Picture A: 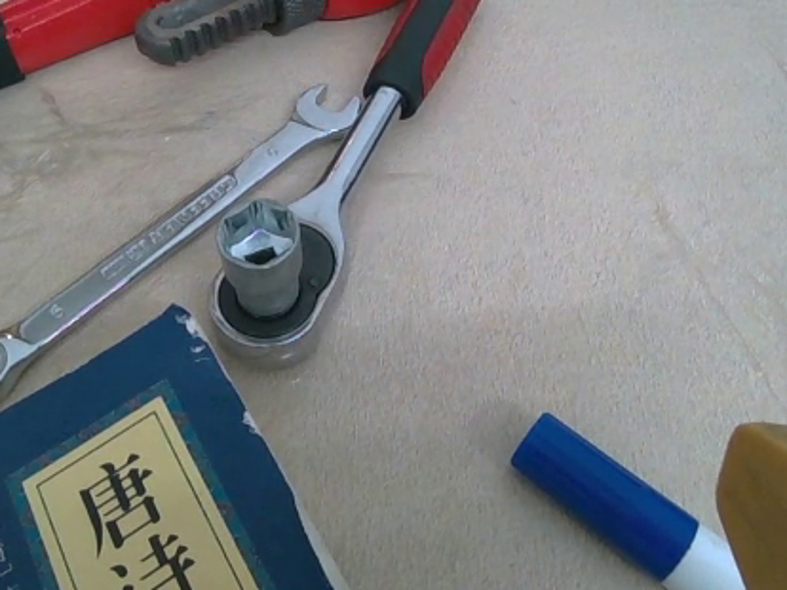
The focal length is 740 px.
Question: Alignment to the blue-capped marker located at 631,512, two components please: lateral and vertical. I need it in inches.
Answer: Right 2.1 in, then down 1.7 in

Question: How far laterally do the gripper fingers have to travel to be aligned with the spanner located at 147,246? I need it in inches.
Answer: Left 2.0 in

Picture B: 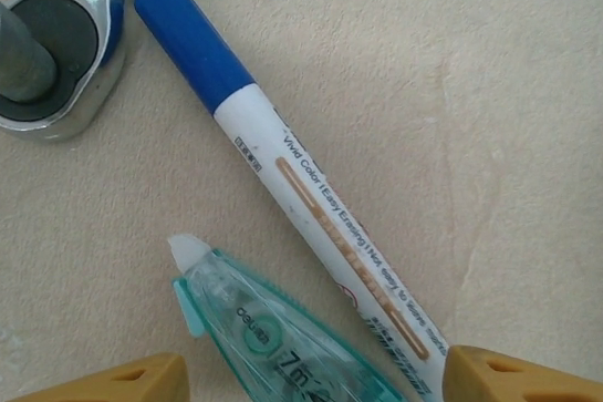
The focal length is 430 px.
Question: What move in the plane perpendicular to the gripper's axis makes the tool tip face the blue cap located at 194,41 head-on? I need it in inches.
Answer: Left 1.1 in, then up 2.5 in

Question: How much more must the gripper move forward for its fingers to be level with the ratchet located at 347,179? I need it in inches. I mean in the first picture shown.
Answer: Approx. 4.1 in

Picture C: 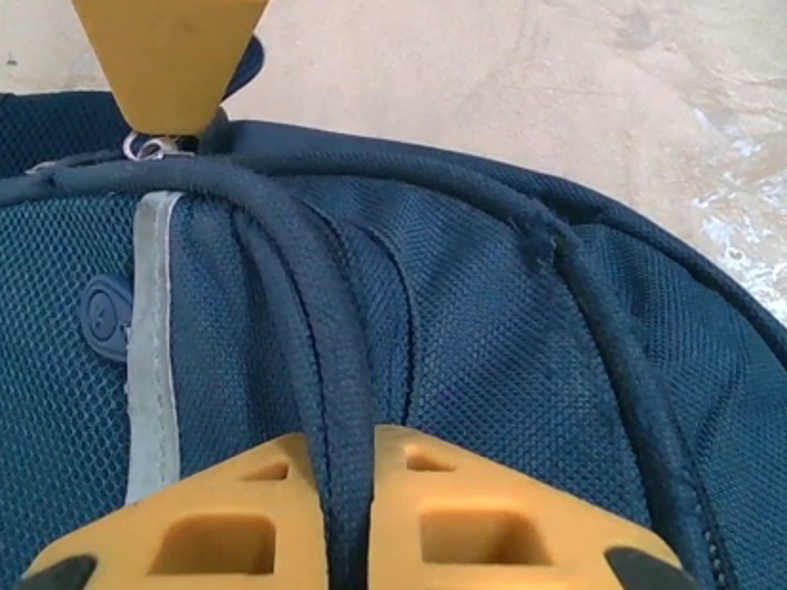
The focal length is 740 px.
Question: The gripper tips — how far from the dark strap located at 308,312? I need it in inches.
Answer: Approx. 0.9 in

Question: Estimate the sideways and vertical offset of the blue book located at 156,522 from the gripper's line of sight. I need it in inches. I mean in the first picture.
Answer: Left 1.3 in, then down 1.6 in

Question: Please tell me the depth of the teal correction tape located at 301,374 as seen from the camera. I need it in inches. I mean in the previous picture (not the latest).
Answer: Approx. 3.8 in

